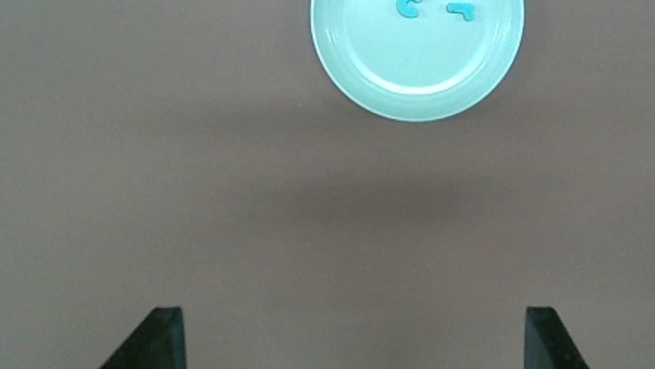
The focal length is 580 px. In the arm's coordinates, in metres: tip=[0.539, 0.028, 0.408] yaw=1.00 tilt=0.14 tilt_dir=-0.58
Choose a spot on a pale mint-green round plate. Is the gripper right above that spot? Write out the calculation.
Pale mint-green round plate: pixel (416, 46)
Spot straight below the gripper: (382, 71)
Error right in the image ≈ 0.033 m
Error up in the image ≈ 0.023 m
Image right, in the arm's axes = (cos(yaw), sin(yaw)) = (cos(1.00), sin(1.00)) = (0.540, 0.841)
Image up, in the arm's axes = (-sin(yaw), cos(yaw)) = (-0.841, 0.540)
Move = error right · image right + error up · image up = 0.033 · (0.540, 0.841) + 0.023 · (-0.841, 0.540) = (-0.002, 0.040) m
Goal = tip + move = (0.539, 0.028) + (-0.002, 0.040) = (0.537, 0.068) m
Distance to move = √((-0.002)² + 0.040²) = 0.040 m
Lined up (within 0.02 m)? 0.040 ≥ 0.02, so no
